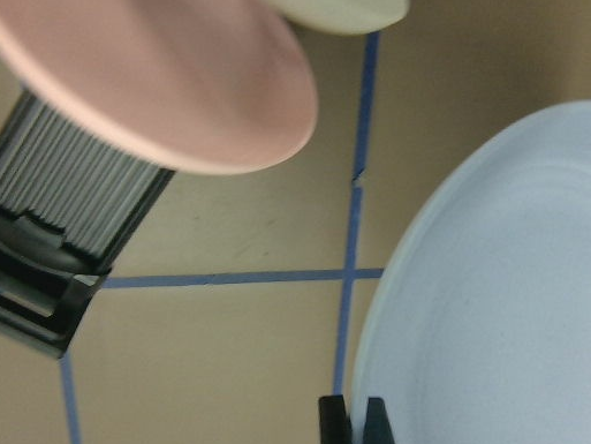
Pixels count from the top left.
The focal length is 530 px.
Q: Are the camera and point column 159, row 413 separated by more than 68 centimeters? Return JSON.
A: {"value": false}
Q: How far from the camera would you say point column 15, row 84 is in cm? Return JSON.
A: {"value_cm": 37.4}
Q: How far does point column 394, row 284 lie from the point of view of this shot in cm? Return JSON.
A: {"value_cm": 15.9}
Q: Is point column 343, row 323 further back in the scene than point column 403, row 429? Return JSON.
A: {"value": true}
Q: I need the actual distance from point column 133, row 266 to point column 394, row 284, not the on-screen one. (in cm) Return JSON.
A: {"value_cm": 32.0}
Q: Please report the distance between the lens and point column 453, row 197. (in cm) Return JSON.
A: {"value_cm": 16.4}
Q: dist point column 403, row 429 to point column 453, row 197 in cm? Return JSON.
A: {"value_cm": 8.2}
